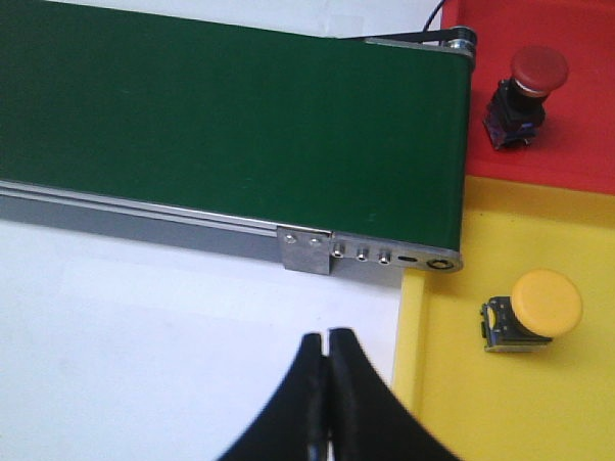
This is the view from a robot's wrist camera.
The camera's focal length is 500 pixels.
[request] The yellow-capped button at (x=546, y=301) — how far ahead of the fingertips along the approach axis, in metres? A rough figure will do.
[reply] 0.15 m
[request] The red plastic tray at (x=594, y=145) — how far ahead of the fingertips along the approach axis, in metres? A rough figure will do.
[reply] 0.31 m
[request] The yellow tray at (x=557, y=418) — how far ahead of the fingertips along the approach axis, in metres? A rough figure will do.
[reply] 0.17 m
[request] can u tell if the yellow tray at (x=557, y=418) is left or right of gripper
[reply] right
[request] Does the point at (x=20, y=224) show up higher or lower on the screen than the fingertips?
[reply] higher
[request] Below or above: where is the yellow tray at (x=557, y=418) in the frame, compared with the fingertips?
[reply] below
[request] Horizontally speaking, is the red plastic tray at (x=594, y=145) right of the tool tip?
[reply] yep
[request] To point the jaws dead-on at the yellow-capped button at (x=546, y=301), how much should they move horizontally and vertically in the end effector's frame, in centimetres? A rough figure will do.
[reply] right by 12 cm / down by 6 cm
